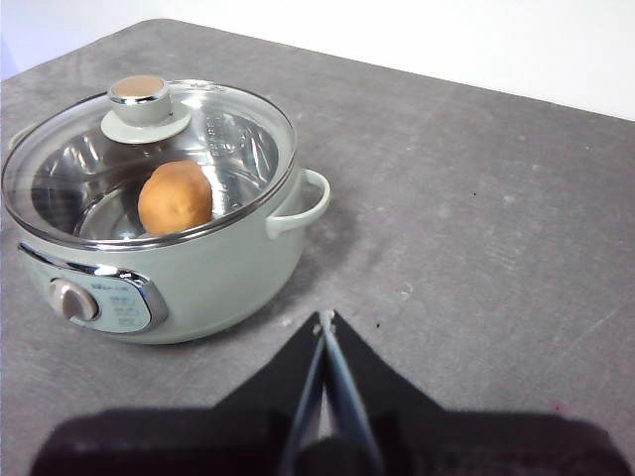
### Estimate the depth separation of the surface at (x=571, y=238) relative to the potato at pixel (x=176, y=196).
11.2 centimetres.

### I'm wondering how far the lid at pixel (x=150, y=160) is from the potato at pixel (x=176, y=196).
7.3 centimetres.

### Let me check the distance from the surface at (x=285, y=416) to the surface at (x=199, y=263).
26.9 centimetres.

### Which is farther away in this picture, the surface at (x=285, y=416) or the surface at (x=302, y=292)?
The surface at (x=302, y=292).

